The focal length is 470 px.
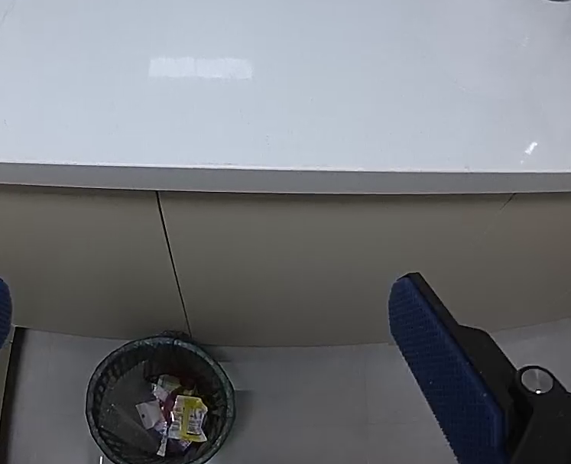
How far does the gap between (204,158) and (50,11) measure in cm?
28.9

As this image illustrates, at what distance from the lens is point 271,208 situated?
0.48 m

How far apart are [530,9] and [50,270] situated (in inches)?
31.64

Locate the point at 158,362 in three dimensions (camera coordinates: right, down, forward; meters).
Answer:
(-0.265, 0.292, 0.981)

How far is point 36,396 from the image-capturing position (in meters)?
1.03

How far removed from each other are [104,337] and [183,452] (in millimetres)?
326

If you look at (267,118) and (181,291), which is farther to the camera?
(181,291)

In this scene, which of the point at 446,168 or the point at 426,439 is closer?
the point at 446,168

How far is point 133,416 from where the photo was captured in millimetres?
948

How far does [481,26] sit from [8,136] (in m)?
0.55

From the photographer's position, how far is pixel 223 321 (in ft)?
2.82

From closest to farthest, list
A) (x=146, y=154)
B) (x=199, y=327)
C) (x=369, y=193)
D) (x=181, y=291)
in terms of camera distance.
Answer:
(x=146, y=154)
(x=369, y=193)
(x=181, y=291)
(x=199, y=327)

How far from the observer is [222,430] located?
2.736ft

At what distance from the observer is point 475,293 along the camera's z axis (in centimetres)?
81.1

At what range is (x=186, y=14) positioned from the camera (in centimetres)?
46.8

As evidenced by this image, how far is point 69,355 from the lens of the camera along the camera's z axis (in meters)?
1.09

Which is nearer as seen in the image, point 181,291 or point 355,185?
point 355,185

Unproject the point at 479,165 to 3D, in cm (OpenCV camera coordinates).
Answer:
(18.4, -5.5, 41.6)

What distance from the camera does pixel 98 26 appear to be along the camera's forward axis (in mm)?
449

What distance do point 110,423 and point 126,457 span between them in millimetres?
85

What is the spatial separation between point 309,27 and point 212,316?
0.54 meters

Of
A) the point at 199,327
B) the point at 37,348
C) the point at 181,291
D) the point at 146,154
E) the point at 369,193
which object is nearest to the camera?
the point at 146,154

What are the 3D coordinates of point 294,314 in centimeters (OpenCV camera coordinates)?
(1.9, 14.7, 83.3)
